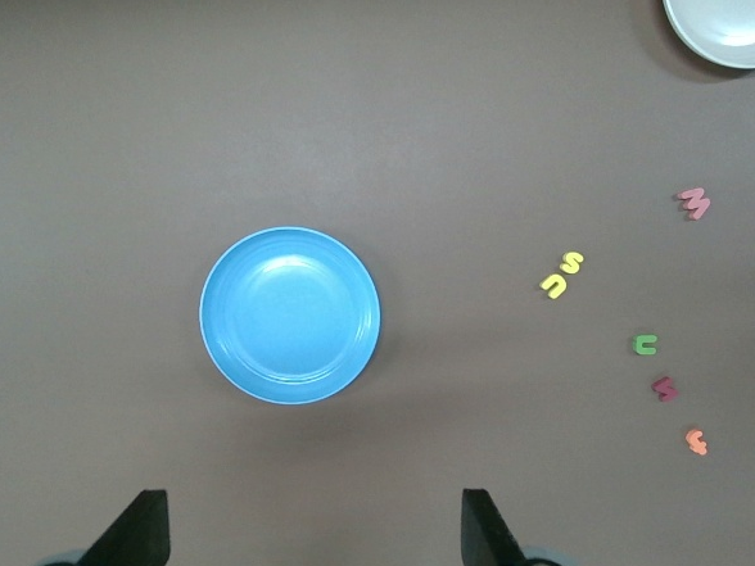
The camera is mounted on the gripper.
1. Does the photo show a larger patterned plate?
no
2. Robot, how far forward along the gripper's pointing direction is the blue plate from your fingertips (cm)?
Something like 40.2 centimetres.
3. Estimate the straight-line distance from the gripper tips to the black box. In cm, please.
I don't see any black box in this image.
